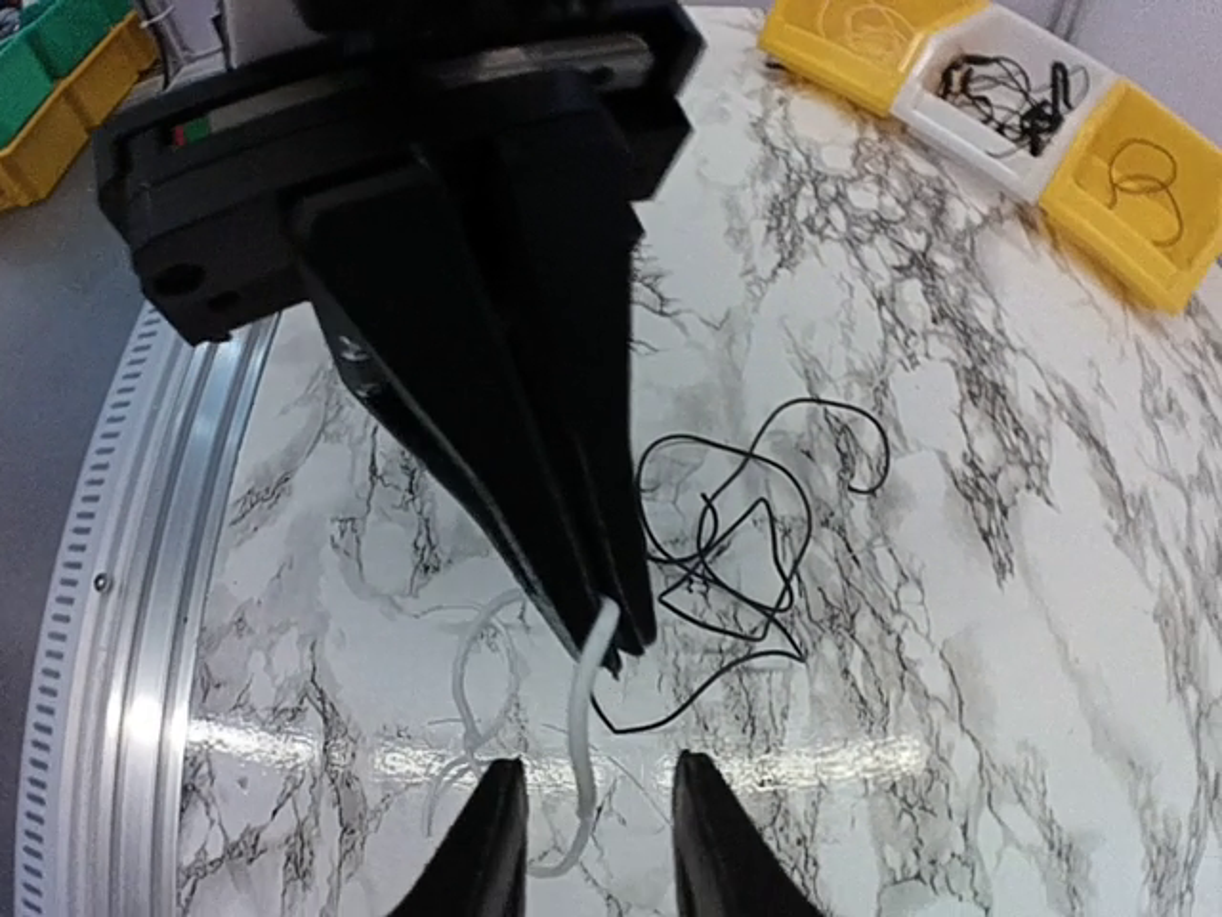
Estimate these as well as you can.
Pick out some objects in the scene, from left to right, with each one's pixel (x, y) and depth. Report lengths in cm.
1. yellow bin: [113, 67]; 52.8 cm
2. black cable: [695, 568]; 27.7 cm
3. yellow bin: [865, 52]; 46.0 cm
4. white bin: [940, 125]; 36.4 cm

